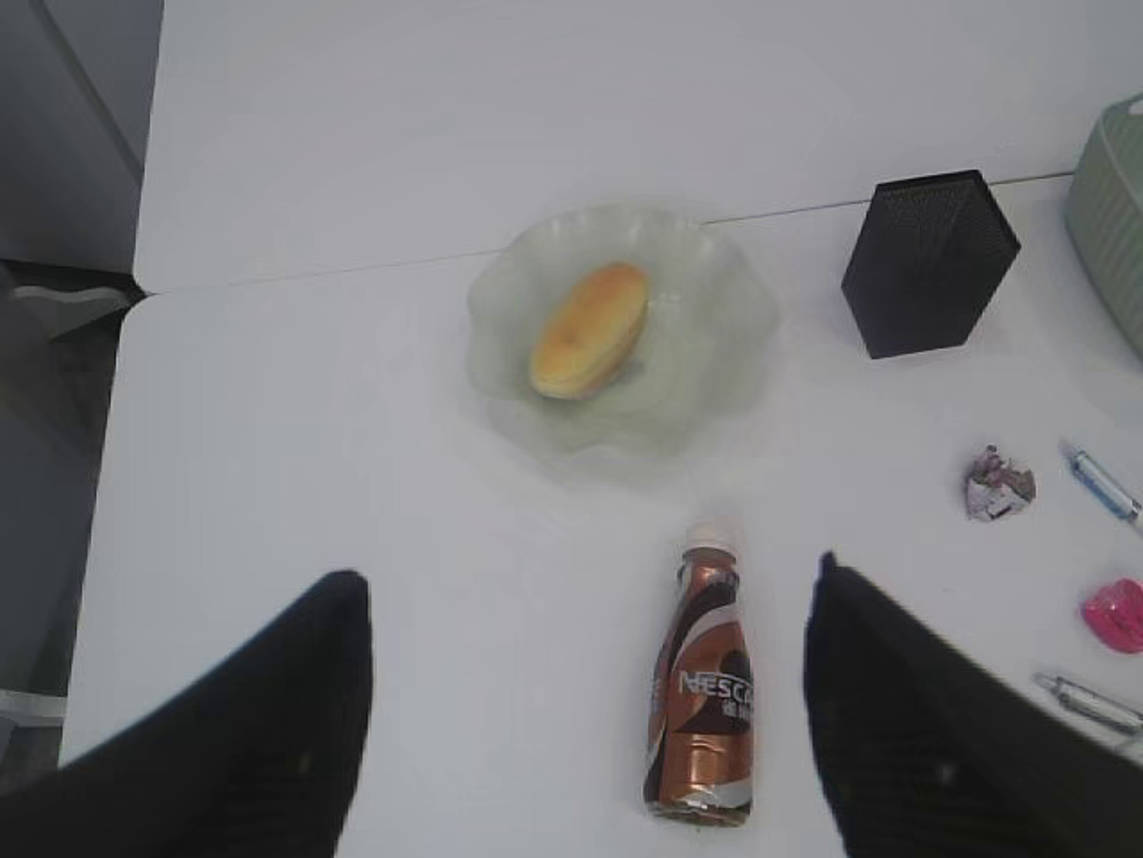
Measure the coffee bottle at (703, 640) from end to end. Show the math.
True size: about 16.6 cm
Edges: (697, 822), (707, 524)
Size in pixels = sqrt((707 - 697)^2 + (822 - 524)^2) = 298 px
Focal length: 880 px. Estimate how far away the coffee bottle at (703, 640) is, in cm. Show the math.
Depth = focal length * true size / size in pixels = 880 * 16.6 / 298 = 49.0 cm
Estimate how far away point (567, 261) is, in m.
0.662
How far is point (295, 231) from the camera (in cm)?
73.3
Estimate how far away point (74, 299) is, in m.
1.491
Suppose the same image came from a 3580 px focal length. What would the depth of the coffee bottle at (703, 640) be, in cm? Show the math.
Depth = focal length * true size / size in pixels = 3580 * 16.6 / 298 = 199.4 cm
